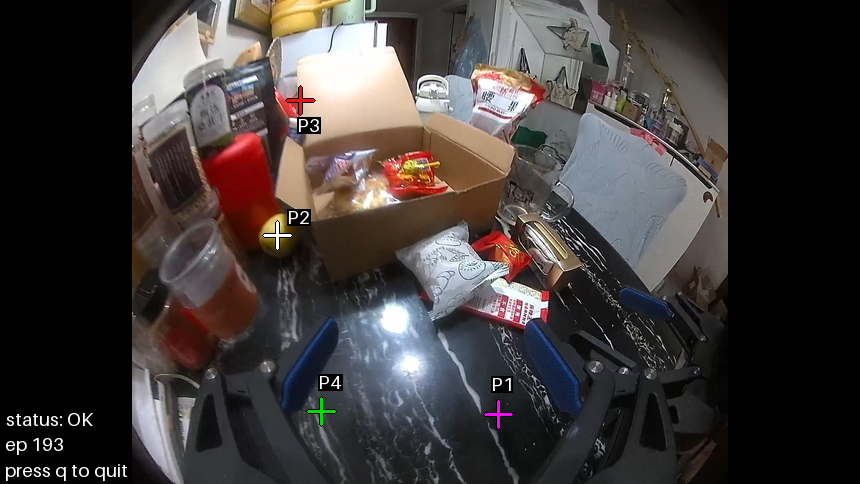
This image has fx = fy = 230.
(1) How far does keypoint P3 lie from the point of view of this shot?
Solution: 12.1 in or so.
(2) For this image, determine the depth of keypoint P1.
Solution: Somewhere near 6.1 in.
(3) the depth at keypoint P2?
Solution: The camera is 9.0 in from keypoint P2.
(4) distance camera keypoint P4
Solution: About 5.7 in.
